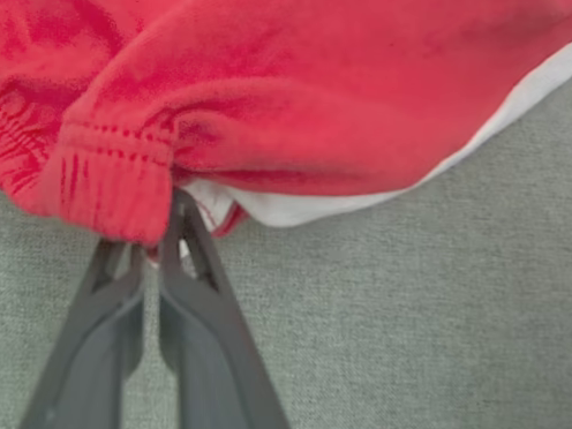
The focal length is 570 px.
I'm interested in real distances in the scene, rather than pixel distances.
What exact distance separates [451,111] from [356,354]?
76 mm

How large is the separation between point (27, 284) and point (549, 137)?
18.4cm

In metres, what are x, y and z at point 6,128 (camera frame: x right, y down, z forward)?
(-0.067, -0.020, 0.125)

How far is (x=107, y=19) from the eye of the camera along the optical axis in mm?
131

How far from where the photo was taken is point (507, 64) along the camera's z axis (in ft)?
0.65

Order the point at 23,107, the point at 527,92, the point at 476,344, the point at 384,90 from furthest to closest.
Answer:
the point at 527,92, the point at 476,344, the point at 384,90, the point at 23,107

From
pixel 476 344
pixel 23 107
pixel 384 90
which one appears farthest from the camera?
pixel 476 344

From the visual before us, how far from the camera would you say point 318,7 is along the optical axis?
0.14 meters

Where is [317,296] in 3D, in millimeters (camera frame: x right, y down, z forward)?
(8, 23, 168)

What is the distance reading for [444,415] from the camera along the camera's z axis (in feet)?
0.56

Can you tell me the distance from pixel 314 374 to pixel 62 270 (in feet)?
0.24

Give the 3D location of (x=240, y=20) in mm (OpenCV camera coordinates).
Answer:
(-9, -42, 120)

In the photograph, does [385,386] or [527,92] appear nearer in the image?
[385,386]

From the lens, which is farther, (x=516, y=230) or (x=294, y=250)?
(x=516, y=230)

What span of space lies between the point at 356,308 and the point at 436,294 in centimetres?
2.6

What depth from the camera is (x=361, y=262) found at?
17.6 cm

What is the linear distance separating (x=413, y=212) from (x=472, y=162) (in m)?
0.03

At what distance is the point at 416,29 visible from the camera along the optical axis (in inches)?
6.25

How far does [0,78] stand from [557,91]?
0.20 m

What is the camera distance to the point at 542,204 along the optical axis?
20.9 cm

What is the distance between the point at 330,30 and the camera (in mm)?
139

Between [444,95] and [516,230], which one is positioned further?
[516,230]

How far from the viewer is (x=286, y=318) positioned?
0.532 feet
